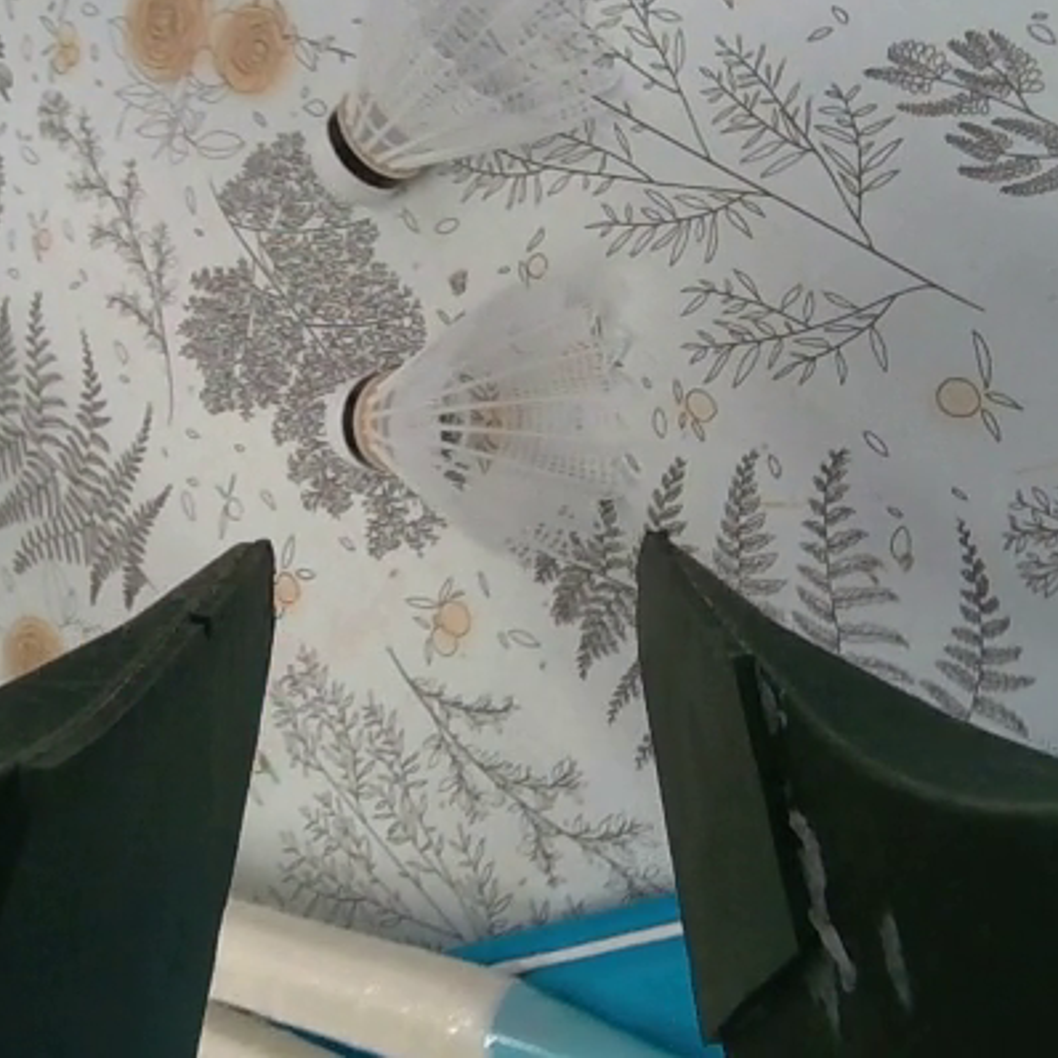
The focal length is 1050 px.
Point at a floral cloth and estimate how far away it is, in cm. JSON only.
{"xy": [945, 182], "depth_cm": 21.6}
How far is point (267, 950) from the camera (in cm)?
28.4
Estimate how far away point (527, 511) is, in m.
0.272
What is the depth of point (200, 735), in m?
0.109
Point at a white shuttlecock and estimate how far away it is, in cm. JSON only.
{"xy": [501, 421], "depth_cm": 27.5}
